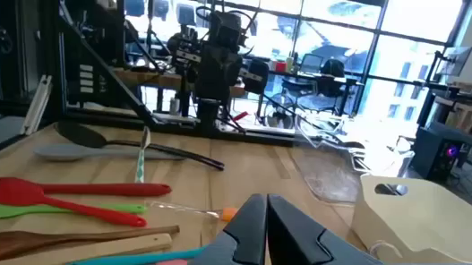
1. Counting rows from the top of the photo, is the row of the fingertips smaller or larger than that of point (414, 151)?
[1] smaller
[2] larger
[2]
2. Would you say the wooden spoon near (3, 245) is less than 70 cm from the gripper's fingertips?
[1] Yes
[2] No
[1]
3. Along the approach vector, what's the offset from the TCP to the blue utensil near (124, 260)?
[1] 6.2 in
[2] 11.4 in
[1]
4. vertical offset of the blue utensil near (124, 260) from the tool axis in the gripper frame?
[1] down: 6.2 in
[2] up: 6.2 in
[1]
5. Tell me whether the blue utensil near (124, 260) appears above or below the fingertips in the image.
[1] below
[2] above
[1]
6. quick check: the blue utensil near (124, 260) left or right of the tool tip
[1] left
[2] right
[1]
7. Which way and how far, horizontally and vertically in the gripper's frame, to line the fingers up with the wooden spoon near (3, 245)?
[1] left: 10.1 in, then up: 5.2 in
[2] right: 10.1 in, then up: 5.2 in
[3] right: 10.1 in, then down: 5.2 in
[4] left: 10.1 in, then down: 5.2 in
[4]
